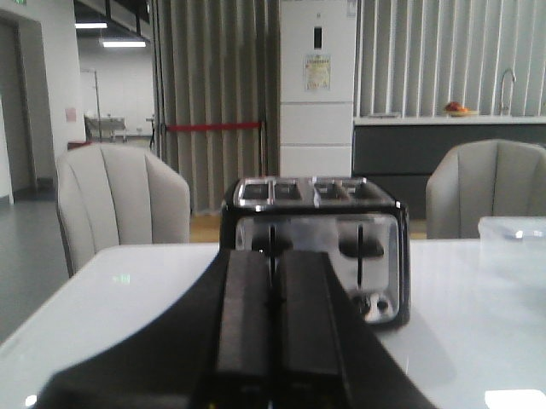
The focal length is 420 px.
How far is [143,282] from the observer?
2.441ft

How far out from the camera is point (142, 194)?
1602 millimetres

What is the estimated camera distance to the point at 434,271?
30.96 inches

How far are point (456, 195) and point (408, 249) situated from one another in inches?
50.79

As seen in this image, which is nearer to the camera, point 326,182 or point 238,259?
point 238,259

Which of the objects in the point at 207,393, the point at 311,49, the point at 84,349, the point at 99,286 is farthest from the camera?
the point at 311,49

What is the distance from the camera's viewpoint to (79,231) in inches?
52.71

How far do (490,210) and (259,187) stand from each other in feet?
4.498

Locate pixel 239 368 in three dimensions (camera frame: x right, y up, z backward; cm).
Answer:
(-0.6, -3.1, -7.1)

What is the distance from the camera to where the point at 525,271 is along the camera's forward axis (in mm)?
782

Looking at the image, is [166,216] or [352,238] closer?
[352,238]

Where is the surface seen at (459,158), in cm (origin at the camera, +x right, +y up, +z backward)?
(76.5, 11.3, -173.3)

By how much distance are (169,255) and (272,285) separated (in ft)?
2.669

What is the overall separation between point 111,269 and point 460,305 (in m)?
0.617

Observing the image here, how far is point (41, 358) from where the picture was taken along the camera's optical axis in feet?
1.700

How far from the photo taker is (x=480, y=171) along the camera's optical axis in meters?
1.711

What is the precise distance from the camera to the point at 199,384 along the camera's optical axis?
2.45 inches

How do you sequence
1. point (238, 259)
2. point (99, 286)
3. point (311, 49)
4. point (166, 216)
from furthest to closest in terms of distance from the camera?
point (311, 49) → point (166, 216) → point (99, 286) → point (238, 259)

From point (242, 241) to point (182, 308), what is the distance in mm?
457

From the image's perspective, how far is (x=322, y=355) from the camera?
7.4cm

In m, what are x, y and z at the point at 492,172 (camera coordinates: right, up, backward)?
(0.885, 0.053, -1.705)

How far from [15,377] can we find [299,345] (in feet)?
1.762

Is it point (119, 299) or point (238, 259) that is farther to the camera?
point (119, 299)
